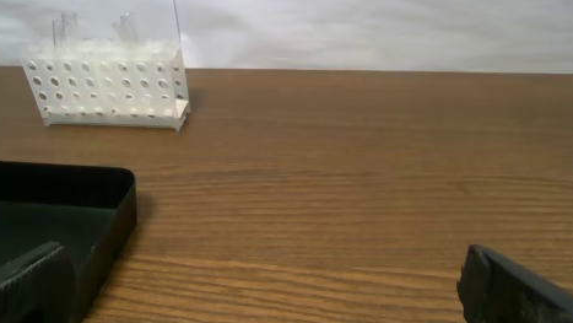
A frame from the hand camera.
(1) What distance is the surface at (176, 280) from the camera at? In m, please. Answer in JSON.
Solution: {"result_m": 0.301}
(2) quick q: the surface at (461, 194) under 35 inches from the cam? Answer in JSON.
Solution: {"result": true}
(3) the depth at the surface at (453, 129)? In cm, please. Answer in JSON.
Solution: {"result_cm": 48.3}
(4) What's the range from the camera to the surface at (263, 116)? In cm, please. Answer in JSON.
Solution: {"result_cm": 50.7}
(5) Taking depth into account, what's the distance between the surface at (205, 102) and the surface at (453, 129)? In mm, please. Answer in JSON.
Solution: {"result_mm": 314}
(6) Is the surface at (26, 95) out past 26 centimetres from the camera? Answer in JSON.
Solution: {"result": true}
